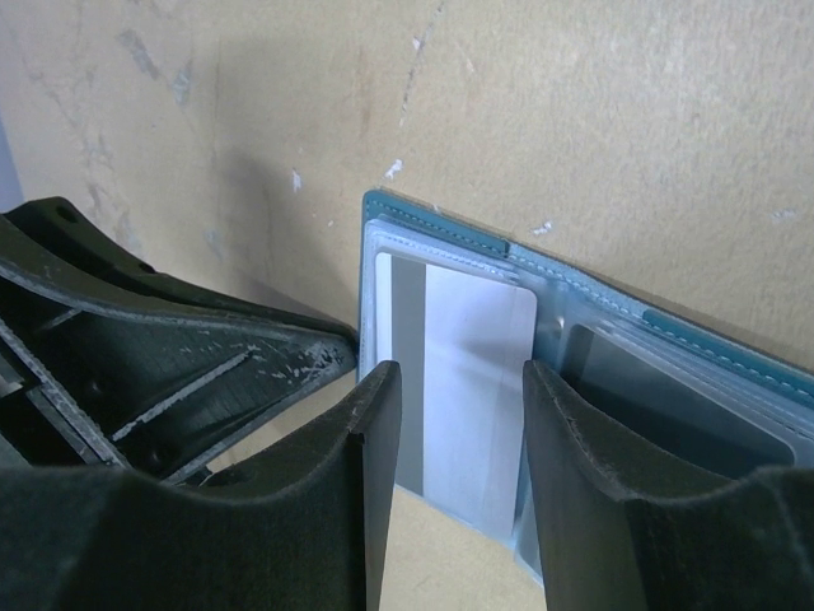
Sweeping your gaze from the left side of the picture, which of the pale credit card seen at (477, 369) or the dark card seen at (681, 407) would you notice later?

the dark card

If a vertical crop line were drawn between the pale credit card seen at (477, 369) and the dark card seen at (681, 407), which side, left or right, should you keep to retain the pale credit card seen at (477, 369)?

left

